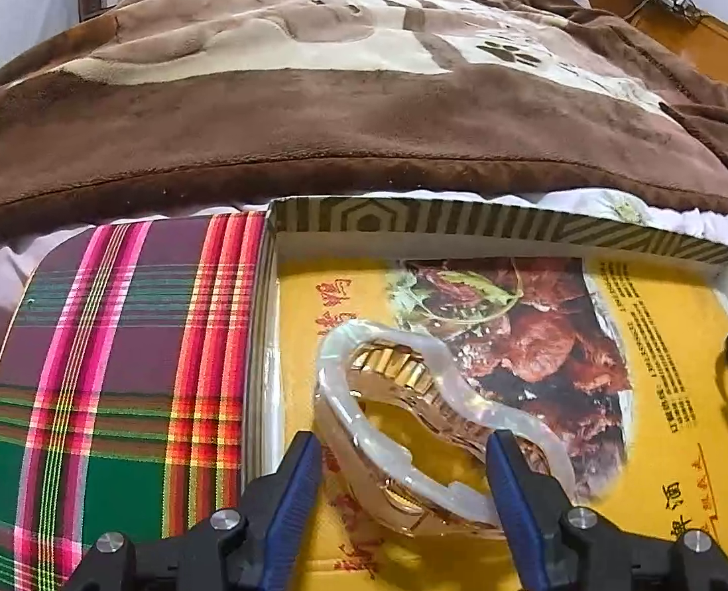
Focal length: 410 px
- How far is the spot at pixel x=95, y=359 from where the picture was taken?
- About 6 in from the camera.
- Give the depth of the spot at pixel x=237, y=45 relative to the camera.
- Around 18 in.
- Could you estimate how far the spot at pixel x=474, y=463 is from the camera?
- The camera is 5 in from the spot at pixel x=474, y=463.
